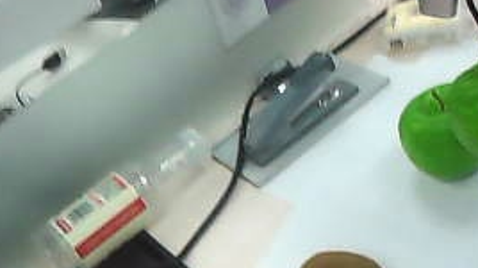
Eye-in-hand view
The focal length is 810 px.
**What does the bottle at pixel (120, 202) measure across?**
6.4 centimeters

